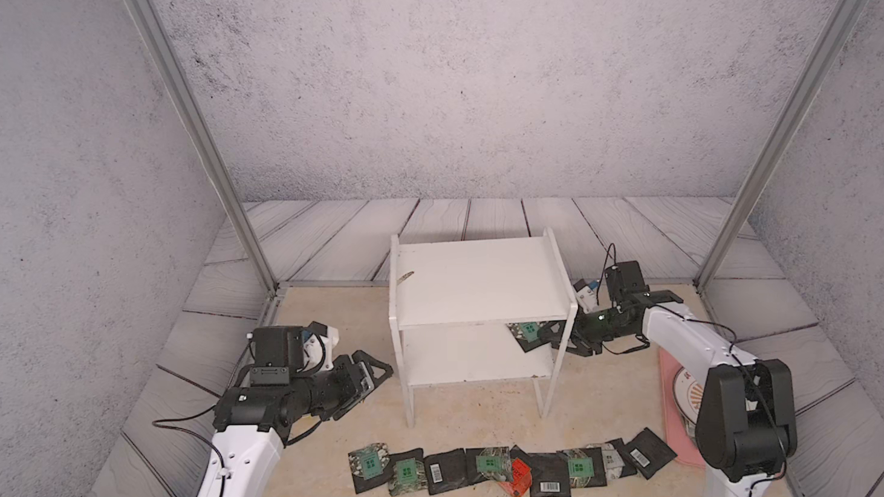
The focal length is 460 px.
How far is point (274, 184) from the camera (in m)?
1.051
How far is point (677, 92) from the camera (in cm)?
90.4
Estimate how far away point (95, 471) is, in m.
0.681
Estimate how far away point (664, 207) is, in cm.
110.5
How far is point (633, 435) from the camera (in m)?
0.946
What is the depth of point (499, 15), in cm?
80.2
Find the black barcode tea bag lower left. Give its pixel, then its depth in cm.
(445, 470), 89.8 cm
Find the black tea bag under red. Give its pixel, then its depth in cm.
(551, 477), 88.3 cm
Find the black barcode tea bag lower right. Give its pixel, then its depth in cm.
(649, 454), 90.7 cm
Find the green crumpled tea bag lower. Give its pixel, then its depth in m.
(407, 474), 0.891 m
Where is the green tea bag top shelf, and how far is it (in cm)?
(496, 463), 90.6 cm
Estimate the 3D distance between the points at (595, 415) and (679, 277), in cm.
54.0
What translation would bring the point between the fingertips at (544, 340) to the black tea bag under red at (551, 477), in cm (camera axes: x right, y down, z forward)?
0.4, 26.4, -5.3
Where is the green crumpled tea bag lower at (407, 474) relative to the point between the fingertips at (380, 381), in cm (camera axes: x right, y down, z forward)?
3.2, 20.1, 12.4
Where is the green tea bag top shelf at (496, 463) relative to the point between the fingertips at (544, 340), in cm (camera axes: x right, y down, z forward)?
-10.1, 24.3, -3.0
